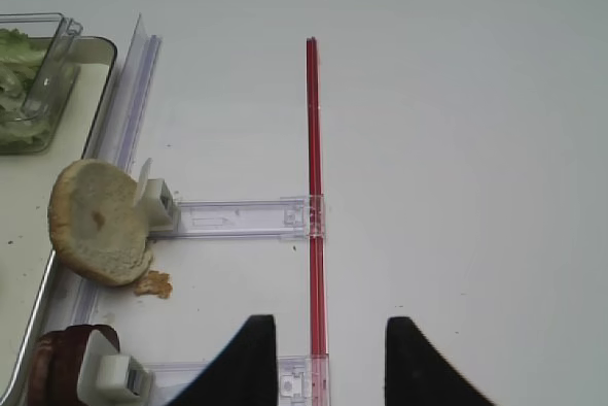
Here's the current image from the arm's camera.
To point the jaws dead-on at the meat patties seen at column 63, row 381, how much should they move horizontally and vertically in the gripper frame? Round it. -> 15 cm to the left and 11 cm down
